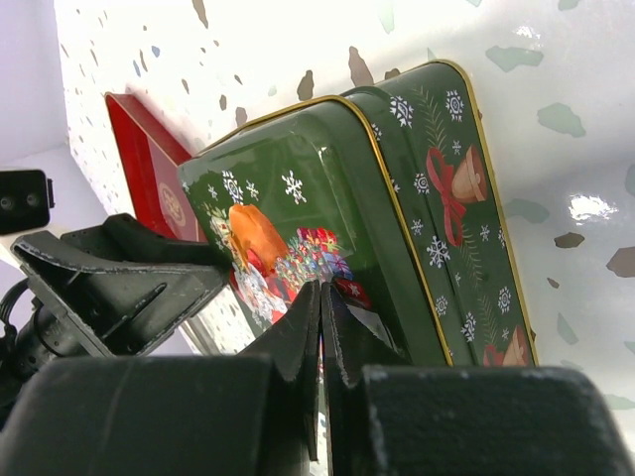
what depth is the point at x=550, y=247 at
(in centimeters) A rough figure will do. Roughly 15 cm from the viewpoint.
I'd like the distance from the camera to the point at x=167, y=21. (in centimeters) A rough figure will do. 28 cm, roughly.
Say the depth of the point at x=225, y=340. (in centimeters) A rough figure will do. Approximately 59 cm.
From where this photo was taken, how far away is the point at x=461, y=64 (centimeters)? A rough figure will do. 14 cm or so.
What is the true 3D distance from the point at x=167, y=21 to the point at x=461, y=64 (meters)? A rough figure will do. About 0.23 m apart.
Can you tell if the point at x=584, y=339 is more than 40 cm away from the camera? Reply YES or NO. NO
